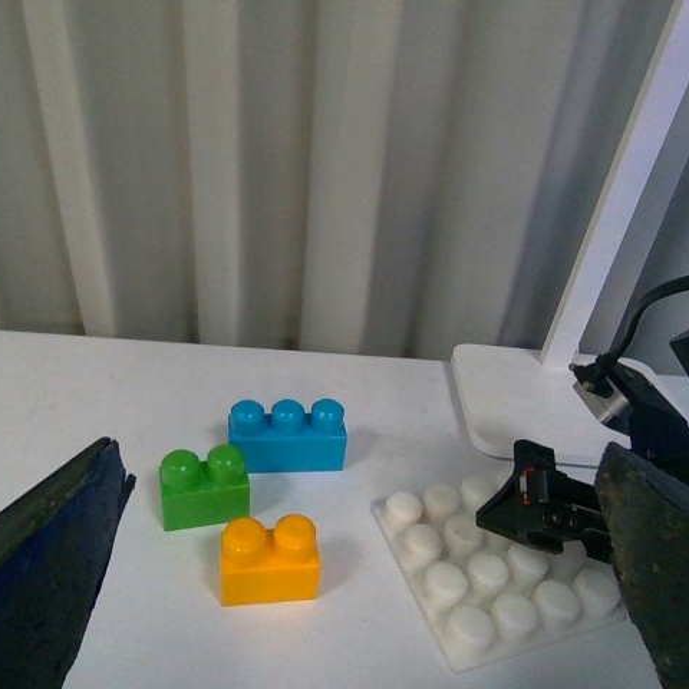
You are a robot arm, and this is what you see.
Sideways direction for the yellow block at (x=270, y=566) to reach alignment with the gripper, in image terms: right.
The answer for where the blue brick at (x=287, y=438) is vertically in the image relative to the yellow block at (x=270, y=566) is up.
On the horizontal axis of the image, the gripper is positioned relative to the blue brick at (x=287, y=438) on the right.
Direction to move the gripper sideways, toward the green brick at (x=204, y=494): left.
